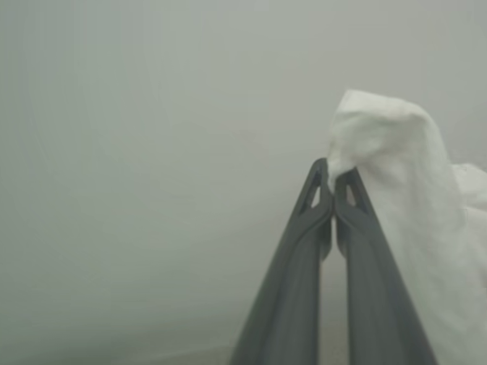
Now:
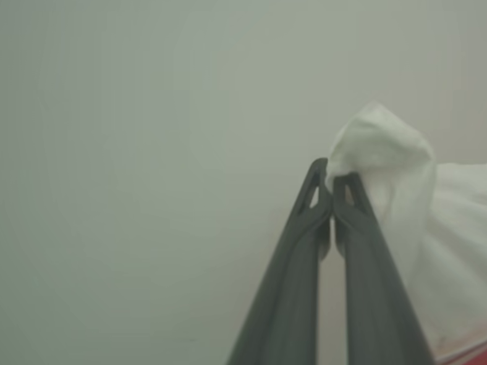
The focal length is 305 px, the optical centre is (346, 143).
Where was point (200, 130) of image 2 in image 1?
[188, 67]
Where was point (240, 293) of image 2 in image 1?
[213, 170]
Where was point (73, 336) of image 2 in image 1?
[98, 203]
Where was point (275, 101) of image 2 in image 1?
[234, 52]
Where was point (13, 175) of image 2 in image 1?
[63, 92]
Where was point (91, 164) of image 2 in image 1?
[117, 86]
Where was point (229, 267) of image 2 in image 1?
[206, 154]
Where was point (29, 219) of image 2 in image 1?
[73, 122]
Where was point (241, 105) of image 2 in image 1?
[213, 53]
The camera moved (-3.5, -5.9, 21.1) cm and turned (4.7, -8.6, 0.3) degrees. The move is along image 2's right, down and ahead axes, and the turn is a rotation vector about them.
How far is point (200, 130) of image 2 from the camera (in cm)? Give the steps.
In image 1: (188, 67)
Lens distortion: small
With the camera's turn undone = (188, 67) rotated by (-4.7, 8.6, -0.3) degrees = (244, 98)
Disparity in x = 244 − 200 = 44 px
Pixels from centre = 244 − 346 = -102 px
Depth = (focal length × move right − pixels from centre × move ahead) ÷ disparity = (305 × (-3.5) − (-102) × 21.1) ÷ 44 = (-1067.5 − (-2152.2)) ÷ 44 = 1084.7 ÷ 44 = 24.7 cm
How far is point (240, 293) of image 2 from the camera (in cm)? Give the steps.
In image 1: (213, 170)
Lens distortion: small
With the camera's turn undone = (213, 170) rotated by (-4.7, 8.6, -0.3) degrees = (264, 194)
Disparity in y = 194 − 293 = -99 px
Pixels from centre = 194 − 143 = 51 px
Depth = (focal length × move down − pixels from centre × move ahead) ÷ disparity = (305 × (-5.9) − 51 × 21.1) ÷ (-99) = (-1799.5 − 1076.1) ÷ (-99) = -2875.6 ÷ (-99) = 29.0 cm
